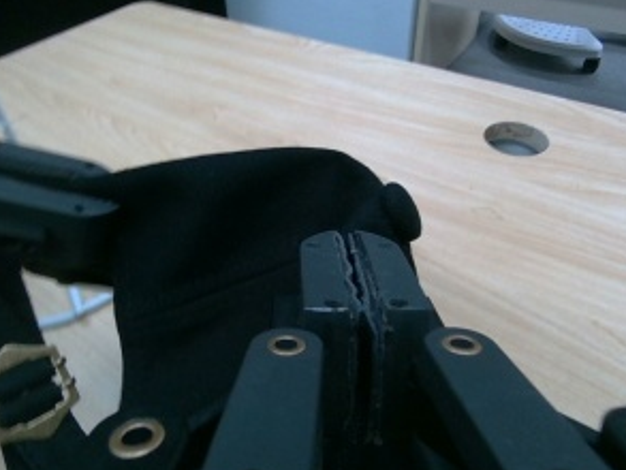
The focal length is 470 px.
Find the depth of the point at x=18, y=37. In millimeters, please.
838 millimeters
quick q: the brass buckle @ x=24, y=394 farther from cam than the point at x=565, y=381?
no
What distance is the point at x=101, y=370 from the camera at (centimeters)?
23.9 centimeters
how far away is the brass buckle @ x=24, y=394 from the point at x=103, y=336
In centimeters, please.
12.4 centimeters
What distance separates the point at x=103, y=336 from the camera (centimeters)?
25.3 centimeters
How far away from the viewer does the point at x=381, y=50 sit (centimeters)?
143.3 centimeters
